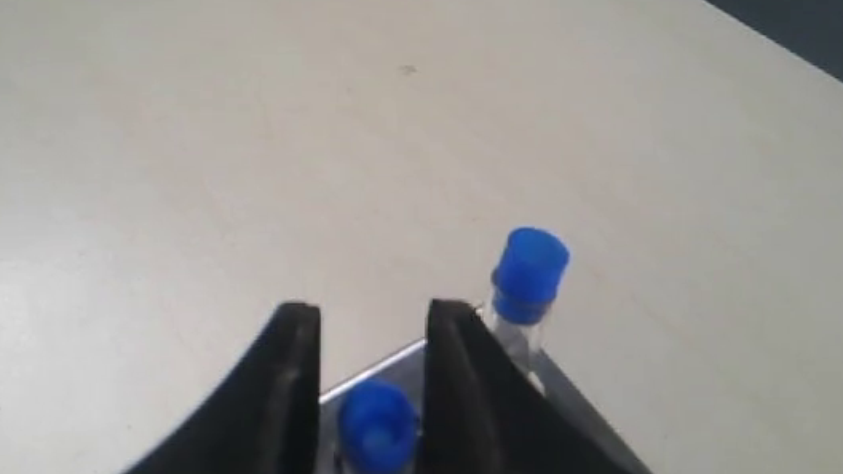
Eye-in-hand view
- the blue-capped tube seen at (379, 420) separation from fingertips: 9 millimeters
